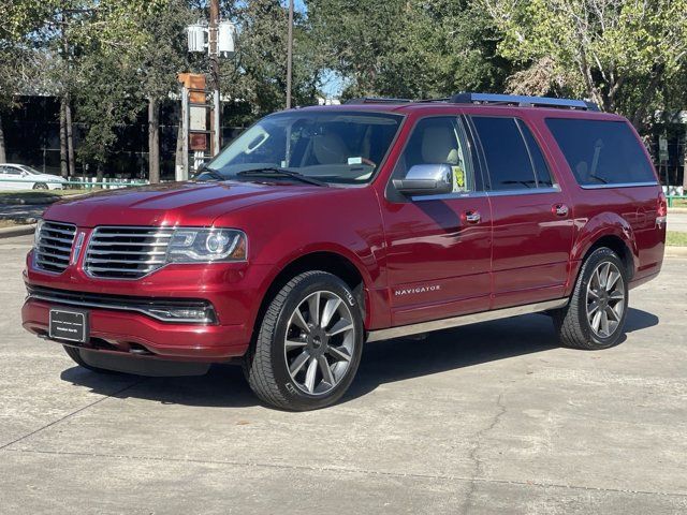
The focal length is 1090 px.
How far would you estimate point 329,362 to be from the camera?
6762 mm

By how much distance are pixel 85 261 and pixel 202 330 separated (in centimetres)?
89

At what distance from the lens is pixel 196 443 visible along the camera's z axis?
5.86 metres

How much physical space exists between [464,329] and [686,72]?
3003cm

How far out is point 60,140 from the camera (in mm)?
57406

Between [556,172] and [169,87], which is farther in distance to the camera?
[169,87]

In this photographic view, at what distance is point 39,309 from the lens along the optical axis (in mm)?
6660

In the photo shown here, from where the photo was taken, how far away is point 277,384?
6.36m

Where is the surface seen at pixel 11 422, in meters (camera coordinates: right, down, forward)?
(-1.91, 0.95, 6.28)

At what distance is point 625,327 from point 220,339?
209 inches

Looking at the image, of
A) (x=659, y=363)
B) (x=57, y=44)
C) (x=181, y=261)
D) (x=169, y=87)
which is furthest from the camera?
(x=169, y=87)

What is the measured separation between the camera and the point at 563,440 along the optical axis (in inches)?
239

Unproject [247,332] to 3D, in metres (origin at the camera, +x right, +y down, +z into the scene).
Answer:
(-0.54, 0.42, 6.20)

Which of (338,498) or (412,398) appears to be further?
(412,398)

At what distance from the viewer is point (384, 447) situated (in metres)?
5.83

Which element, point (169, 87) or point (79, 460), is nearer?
point (79, 460)

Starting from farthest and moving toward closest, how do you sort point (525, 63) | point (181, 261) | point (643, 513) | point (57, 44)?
point (525, 63)
point (57, 44)
point (181, 261)
point (643, 513)

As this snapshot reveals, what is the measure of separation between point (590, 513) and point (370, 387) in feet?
8.89

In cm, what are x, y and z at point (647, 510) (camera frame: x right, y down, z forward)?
(137, 114, 491)

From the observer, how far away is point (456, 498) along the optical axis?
500 cm

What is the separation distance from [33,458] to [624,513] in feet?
9.54

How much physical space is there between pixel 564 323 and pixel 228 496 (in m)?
4.51

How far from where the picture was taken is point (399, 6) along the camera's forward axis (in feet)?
169
